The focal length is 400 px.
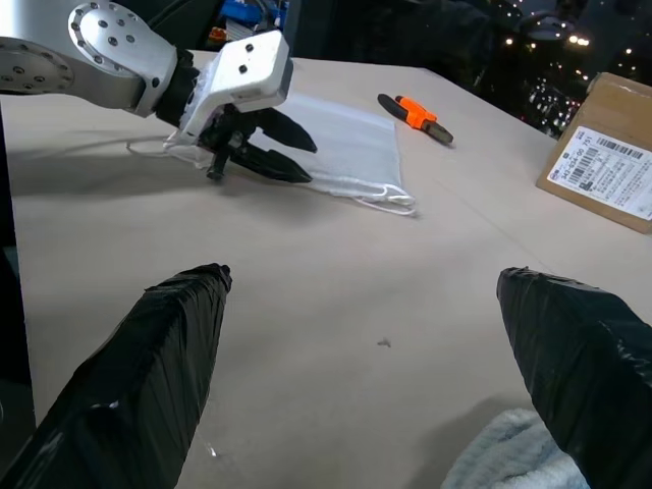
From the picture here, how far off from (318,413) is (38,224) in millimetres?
214

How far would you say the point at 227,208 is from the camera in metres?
0.313

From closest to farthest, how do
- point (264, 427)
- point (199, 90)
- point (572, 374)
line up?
1. point (572, 374)
2. point (264, 427)
3. point (199, 90)

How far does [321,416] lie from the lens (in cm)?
19.7

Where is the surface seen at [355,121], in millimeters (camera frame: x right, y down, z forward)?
(43, -164, 532)

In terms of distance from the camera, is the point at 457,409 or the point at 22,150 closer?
the point at 457,409

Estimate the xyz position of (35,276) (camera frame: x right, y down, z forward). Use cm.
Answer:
(-16.5, 1.8, 22.6)

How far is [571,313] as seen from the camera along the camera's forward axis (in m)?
0.071

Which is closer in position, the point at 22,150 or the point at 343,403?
the point at 343,403

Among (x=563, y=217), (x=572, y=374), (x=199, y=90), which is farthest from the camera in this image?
(x=563, y=217)

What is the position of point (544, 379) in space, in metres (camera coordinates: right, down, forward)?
(0.045, 0.027, 0.080)

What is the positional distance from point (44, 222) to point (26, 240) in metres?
0.018

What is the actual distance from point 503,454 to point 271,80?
0.251 metres

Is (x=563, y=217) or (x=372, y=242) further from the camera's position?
(x=563, y=217)

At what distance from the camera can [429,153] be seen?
510mm

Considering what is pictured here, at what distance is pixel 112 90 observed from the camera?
269 mm

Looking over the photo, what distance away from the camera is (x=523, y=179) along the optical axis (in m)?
0.516

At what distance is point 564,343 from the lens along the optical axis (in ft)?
0.239

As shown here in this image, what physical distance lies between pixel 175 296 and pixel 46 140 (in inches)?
13.27

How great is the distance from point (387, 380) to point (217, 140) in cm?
21.4

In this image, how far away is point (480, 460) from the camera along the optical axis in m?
0.190

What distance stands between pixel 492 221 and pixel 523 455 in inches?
10.09

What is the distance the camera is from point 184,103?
298 mm
